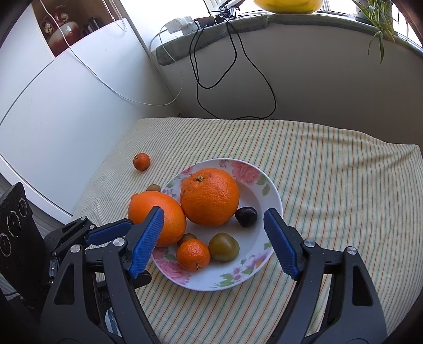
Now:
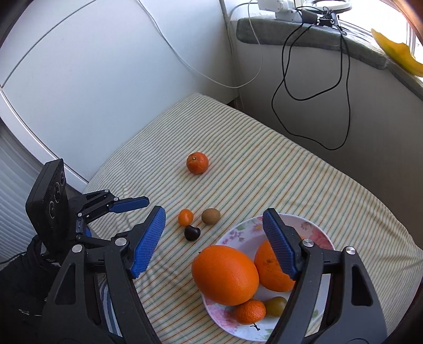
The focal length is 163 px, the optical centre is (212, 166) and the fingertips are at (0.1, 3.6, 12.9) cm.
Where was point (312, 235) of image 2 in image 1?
[233, 168]
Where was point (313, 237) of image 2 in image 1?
[234, 169]
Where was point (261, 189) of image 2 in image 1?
[189, 159]
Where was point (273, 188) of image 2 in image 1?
[198, 154]
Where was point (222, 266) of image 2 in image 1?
[148, 205]
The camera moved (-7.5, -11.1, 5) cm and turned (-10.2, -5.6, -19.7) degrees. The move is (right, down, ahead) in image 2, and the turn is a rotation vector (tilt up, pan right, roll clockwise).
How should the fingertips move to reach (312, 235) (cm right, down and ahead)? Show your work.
Match in image 1: (233, 168)
Lens distortion: too large to triangulate
Depth: about 16.8 cm
Right of the camera: about 13.0 cm
Down from the camera: about 8.9 cm
From the fingertips = (right, down, depth) - fingertips = (13.0, 8.9, 16.8) - (0.1, 3.6, 12.9) = (12.9, 5.3, 3.9) cm
Between the fingers? no
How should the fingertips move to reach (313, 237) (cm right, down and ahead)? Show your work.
Match in image 1: (234, 169)
Lens distortion: too large to triangulate
Depth: about 16.7 cm
Right of the camera: about 13.1 cm
Down from the camera: about 9.2 cm
From the fingertips = (right, down, depth) - fingertips = (13.1, 9.2, 16.7) - (0.1, 3.6, 12.9) = (13.0, 5.6, 3.8) cm
Between the fingers? no
